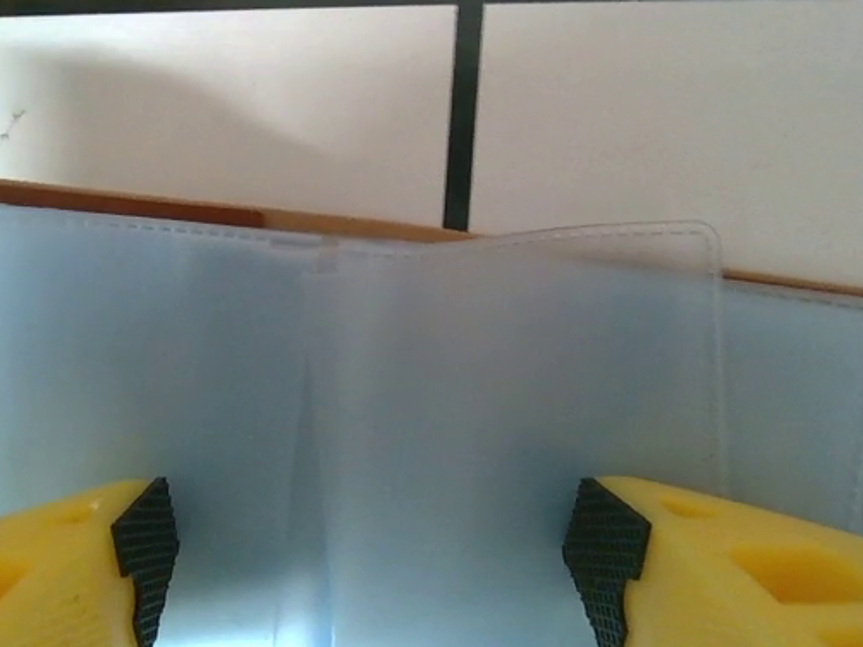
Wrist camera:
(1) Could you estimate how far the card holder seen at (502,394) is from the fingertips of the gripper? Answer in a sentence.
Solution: The distance from the fingertips to the card holder seen at (502,394) is 2.4 cm.
